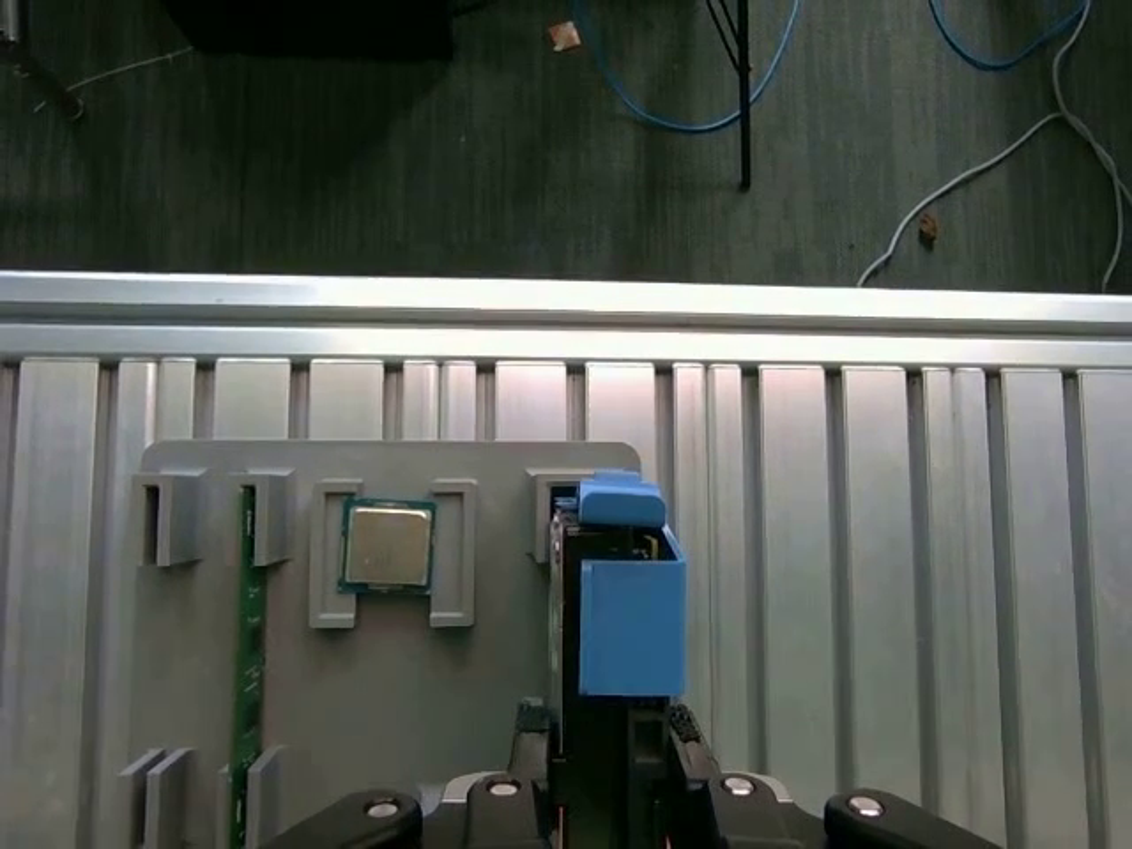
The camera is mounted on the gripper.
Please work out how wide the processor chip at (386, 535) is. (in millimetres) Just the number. 34
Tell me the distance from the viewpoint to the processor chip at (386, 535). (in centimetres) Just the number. 27.7
